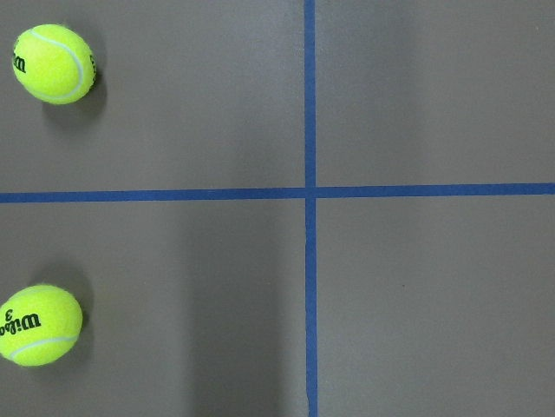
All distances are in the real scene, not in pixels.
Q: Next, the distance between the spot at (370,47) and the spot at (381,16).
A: ~0.031 metres
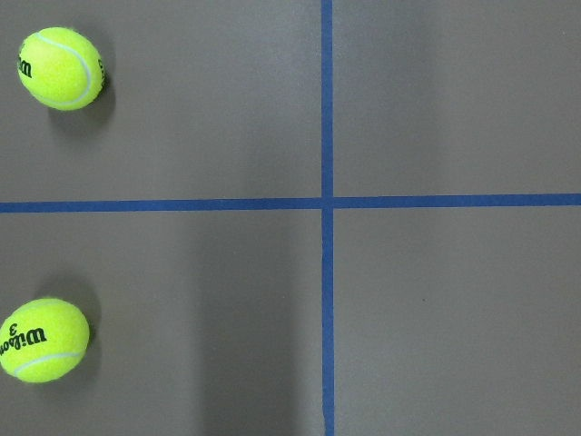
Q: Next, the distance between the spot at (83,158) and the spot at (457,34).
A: ~0.363 metres
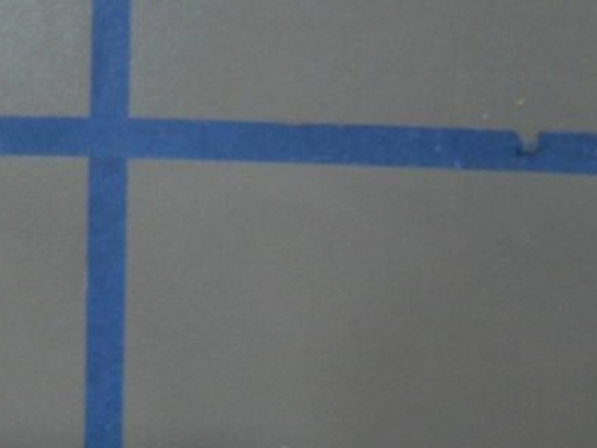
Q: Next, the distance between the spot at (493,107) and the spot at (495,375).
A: ~0.065 metres
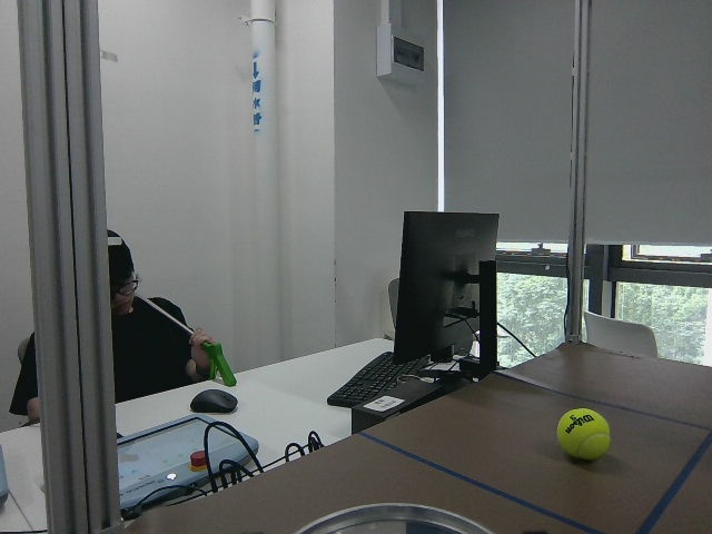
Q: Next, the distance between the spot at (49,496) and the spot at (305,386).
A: ~0.876 metres
